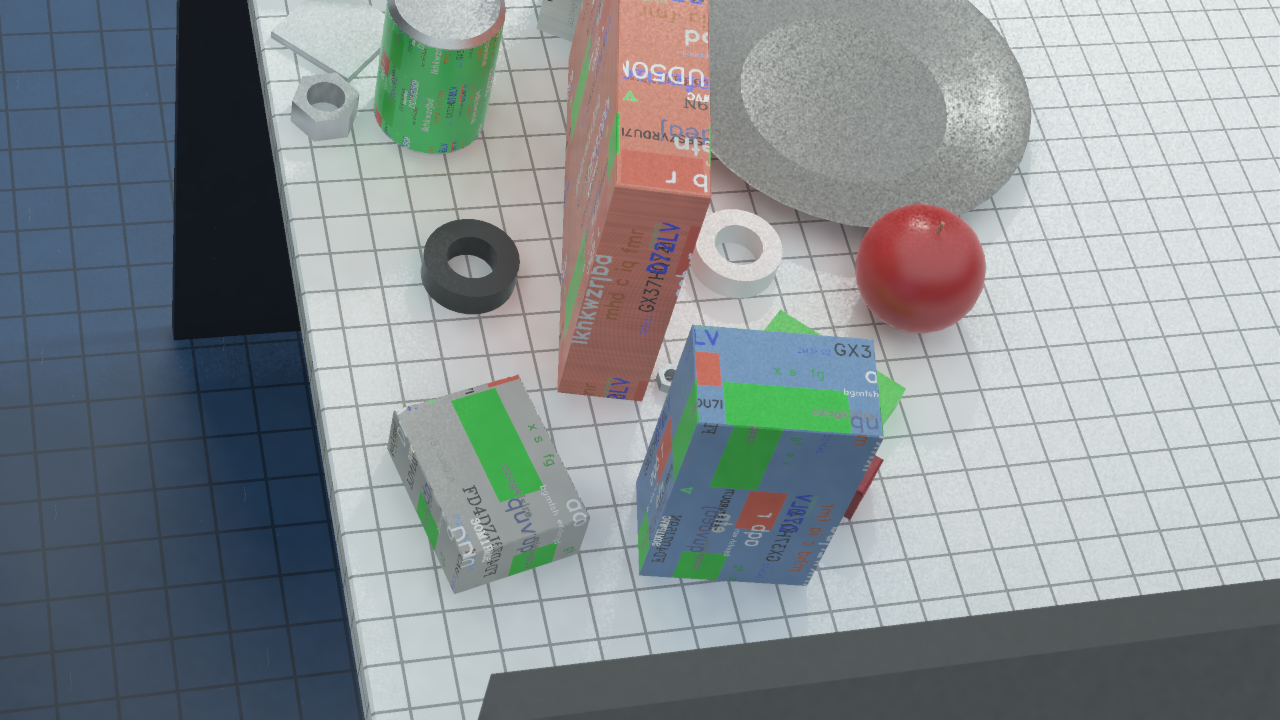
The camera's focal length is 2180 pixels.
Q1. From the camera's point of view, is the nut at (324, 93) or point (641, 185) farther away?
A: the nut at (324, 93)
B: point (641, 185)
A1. A

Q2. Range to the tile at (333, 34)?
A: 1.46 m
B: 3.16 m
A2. A

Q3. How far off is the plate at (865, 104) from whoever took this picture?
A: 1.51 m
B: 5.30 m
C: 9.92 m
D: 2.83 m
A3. A

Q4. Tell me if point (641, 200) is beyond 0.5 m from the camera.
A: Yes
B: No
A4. A

